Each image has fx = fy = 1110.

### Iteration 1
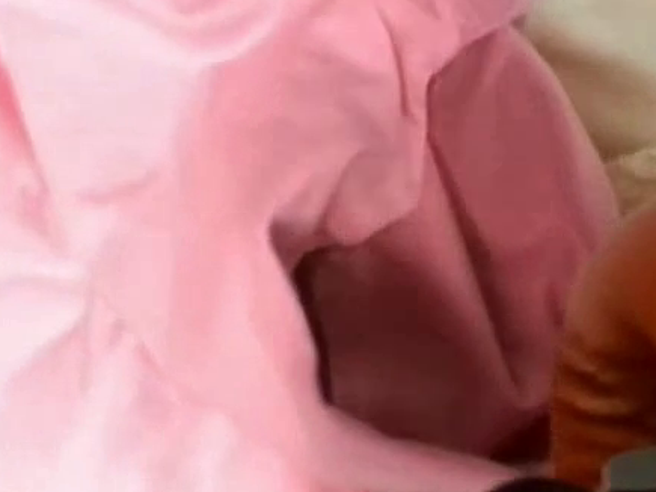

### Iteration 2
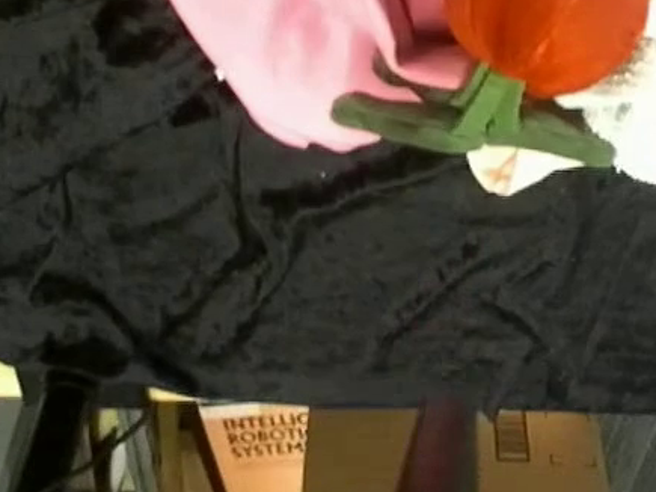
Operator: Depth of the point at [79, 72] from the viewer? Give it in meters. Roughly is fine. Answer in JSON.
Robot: {"value_m": 0.58}
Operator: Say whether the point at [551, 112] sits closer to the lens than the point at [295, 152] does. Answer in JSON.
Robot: {"value": true}
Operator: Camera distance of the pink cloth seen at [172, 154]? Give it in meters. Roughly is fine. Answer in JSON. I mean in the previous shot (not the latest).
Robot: {"value_m": 0.27}
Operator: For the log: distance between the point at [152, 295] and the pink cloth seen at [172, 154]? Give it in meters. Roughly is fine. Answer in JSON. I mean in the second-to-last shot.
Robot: {"value_m": 0.03}
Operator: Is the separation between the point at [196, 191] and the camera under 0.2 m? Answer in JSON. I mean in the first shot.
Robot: {"value": false}
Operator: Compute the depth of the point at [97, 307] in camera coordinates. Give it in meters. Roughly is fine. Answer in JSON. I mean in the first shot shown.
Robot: {"value_m": 0.31}
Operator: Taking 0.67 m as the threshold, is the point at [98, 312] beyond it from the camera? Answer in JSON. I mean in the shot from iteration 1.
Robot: {"value": false}
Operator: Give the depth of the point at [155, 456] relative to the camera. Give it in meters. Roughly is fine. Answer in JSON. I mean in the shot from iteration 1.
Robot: {"value_m": 0.31}
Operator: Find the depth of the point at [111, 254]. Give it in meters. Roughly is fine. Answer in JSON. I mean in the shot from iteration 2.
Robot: {"value_m": 0.67}
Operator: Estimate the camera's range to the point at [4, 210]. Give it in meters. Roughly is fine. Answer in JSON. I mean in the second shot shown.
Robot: {"value_m": 0.65}
